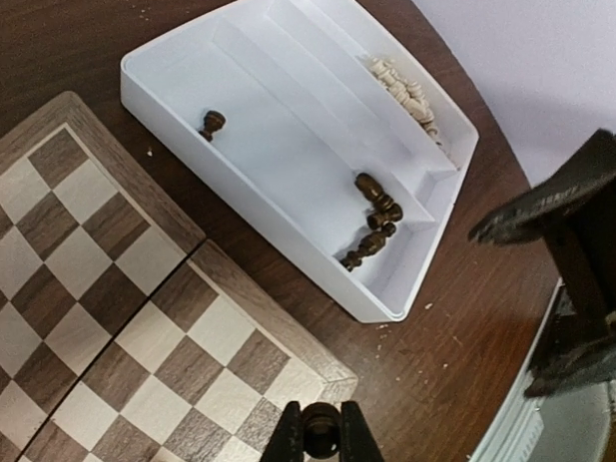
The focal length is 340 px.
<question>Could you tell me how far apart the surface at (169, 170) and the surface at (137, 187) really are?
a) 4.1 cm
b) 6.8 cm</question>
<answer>a</answer>
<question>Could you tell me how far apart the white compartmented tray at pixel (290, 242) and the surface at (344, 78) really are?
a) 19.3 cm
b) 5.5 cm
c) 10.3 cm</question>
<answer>a</answer>
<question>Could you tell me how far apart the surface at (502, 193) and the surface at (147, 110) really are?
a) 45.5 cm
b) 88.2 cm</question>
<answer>a</answer>
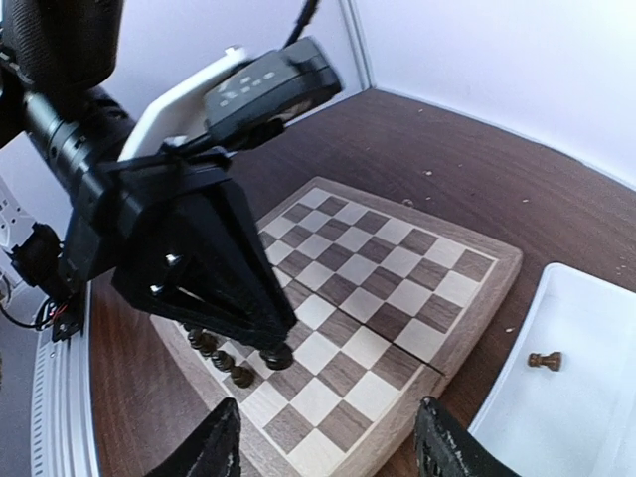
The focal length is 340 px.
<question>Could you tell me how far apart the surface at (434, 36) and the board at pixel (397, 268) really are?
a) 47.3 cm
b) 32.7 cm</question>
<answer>a</answer>
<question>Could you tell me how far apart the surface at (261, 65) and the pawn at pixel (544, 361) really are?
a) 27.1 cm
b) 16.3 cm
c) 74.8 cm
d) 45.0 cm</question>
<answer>a</answer>
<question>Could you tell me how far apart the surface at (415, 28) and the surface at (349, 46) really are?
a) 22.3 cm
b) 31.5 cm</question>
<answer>a</answer>
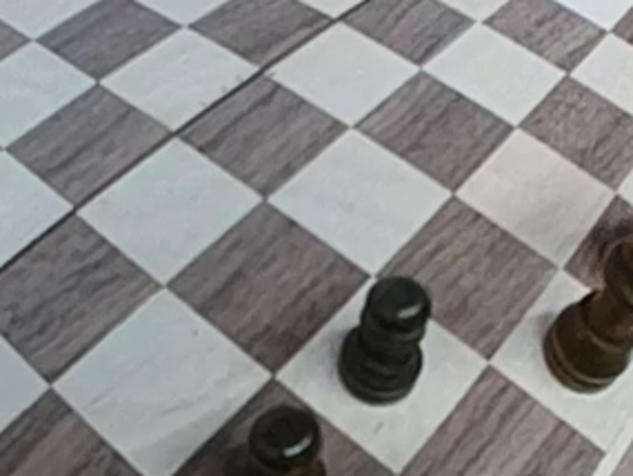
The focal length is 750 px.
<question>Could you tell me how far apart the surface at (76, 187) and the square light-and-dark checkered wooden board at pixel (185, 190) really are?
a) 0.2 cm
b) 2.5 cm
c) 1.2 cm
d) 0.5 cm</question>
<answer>b</answer>
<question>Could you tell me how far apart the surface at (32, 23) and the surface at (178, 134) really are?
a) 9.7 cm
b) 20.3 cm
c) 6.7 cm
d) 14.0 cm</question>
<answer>c</answer>
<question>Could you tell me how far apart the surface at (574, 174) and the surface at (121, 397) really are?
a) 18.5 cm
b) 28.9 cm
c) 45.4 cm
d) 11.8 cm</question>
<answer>d</answer>
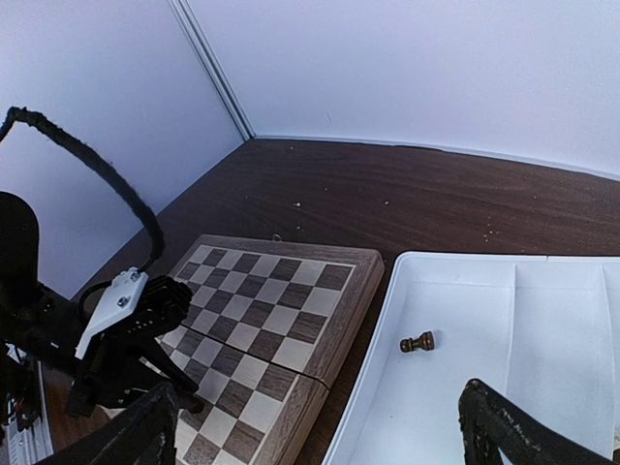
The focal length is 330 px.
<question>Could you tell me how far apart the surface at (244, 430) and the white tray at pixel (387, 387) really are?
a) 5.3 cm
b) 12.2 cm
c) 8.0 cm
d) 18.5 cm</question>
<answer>b</answer>
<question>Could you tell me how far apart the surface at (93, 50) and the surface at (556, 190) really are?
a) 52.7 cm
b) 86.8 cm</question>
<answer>b</answer>
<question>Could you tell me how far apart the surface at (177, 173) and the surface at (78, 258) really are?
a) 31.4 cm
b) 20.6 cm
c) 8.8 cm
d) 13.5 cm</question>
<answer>a</answer>
